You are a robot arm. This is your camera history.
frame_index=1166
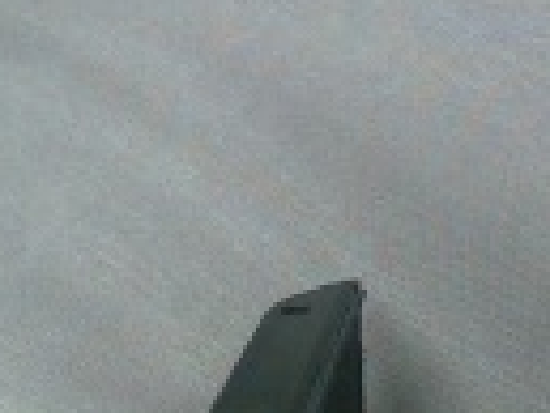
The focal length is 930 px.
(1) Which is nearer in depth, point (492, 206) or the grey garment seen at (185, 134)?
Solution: point (492, 206)
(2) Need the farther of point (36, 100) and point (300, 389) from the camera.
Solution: point (36, 100)
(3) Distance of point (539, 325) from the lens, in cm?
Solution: 10.0
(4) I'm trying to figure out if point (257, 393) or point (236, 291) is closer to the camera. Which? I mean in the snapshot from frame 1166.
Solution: point (257, 393)
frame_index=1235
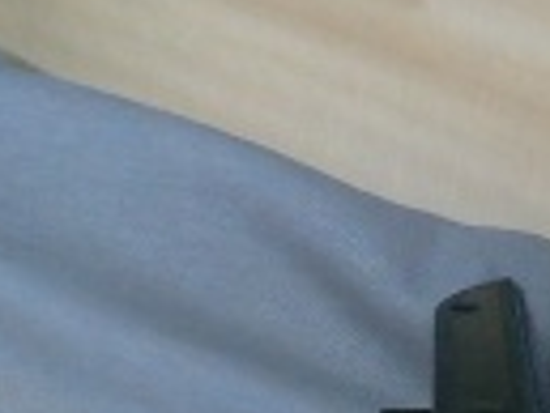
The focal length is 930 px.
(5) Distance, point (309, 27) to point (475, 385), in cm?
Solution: 13.3
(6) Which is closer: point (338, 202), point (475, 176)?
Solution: point (338, 202)
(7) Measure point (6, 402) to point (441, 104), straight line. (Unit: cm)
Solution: 9.4
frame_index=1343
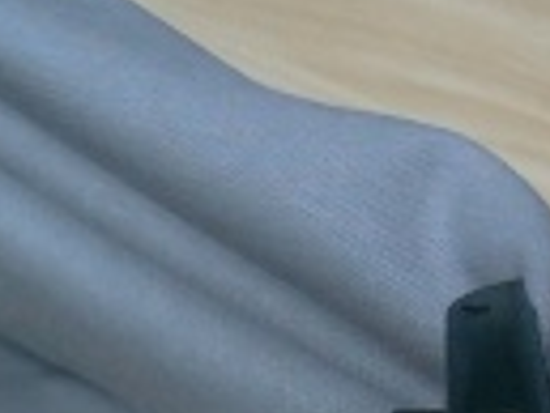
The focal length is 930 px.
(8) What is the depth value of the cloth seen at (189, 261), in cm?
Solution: 10.8
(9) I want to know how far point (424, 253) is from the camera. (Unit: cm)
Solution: 9.6
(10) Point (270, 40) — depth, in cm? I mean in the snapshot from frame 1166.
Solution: 14.8
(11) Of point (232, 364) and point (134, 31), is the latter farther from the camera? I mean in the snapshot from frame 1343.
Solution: yes
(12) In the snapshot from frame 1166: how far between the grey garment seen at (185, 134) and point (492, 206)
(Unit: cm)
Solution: 4.6
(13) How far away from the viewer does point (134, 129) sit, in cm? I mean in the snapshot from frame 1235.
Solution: 14.4
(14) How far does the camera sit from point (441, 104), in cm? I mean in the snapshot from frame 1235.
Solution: 17.9
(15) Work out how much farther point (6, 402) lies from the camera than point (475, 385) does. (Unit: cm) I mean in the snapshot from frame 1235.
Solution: 6.1
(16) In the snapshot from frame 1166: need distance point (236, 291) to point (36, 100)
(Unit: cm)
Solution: 5.1
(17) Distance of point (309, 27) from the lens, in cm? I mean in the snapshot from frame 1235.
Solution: 20.1
